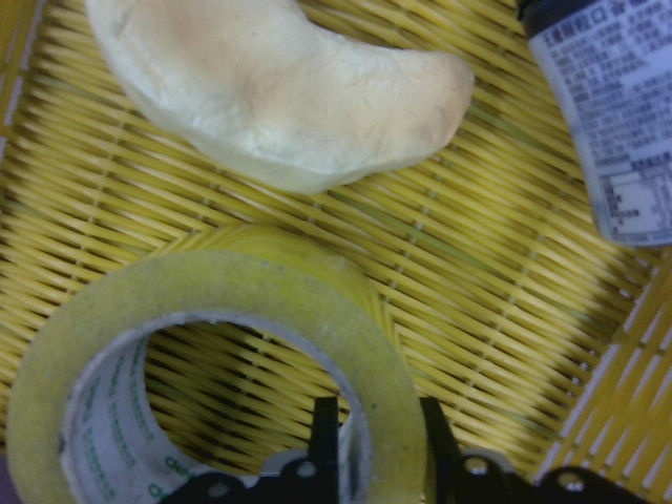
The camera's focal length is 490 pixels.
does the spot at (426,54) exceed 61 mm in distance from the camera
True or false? True.
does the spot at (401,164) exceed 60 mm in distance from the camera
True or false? True.
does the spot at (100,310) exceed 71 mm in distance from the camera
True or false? True.
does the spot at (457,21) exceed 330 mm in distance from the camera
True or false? False.
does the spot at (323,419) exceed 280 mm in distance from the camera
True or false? False.
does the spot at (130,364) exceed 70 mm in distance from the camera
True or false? True.
